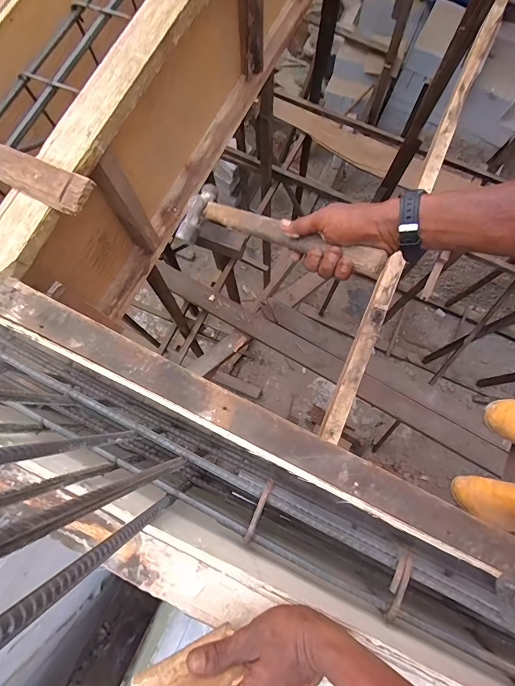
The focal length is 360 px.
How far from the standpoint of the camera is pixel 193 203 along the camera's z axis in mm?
561

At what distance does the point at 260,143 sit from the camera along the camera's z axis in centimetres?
193.3

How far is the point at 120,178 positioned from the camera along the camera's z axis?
658 millimetres

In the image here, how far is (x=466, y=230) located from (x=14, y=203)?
61.2cm

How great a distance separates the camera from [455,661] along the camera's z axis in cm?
44.5

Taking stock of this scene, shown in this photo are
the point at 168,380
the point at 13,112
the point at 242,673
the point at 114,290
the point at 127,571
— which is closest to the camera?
the point at 242,673

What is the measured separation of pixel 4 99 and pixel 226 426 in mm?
724

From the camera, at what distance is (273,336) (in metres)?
1.843

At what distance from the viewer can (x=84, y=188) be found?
21.26 inches

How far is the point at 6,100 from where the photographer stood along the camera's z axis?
0.670 metres

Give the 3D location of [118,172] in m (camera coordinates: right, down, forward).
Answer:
(-0.246, -0.302, 0.647)

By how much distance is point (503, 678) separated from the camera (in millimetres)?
456

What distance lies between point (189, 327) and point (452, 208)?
1760 mm

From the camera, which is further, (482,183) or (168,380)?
(482,183)

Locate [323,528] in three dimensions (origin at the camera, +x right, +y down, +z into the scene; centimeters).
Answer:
(8.7, 24.3, 47.7)

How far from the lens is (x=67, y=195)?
0.539 metres

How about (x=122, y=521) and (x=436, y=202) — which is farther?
(x=122, y=521)

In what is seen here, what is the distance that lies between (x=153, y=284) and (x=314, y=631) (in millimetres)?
1312

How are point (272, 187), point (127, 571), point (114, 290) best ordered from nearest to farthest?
point (127, 571), point (114, 290), point (272, 187)

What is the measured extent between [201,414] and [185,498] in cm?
11.5

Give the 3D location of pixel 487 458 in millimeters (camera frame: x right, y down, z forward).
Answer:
(1047, 527, 1656)

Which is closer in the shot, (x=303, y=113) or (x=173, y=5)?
(x=173, y=5)

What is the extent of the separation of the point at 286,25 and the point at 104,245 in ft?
2.880
